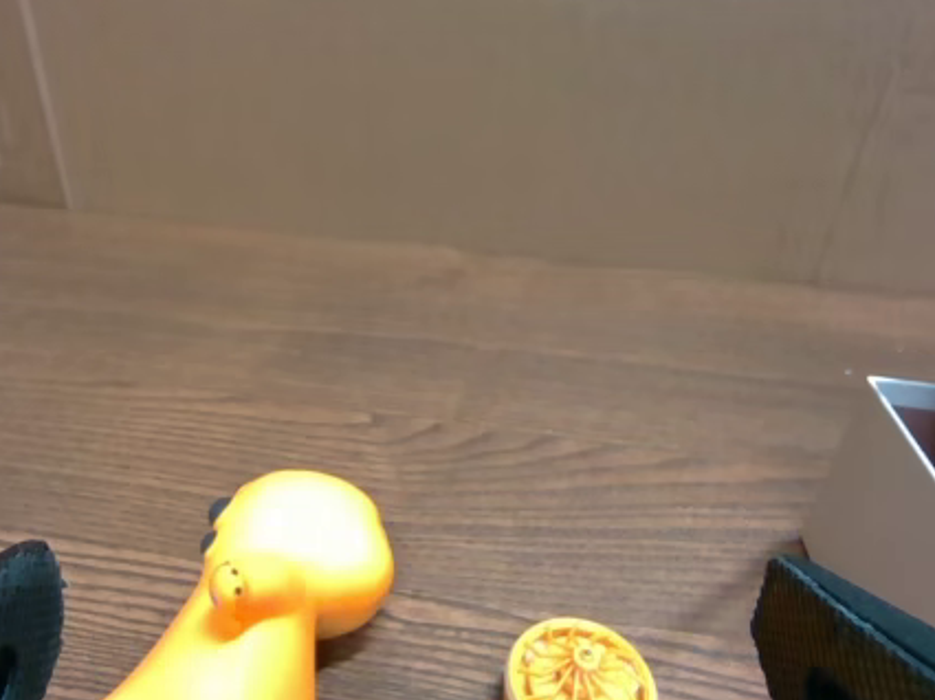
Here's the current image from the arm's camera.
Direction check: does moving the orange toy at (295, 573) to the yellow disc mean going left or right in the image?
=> right
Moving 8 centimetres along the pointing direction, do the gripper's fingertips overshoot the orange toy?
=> nope
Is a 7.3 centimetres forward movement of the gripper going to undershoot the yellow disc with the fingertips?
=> yep
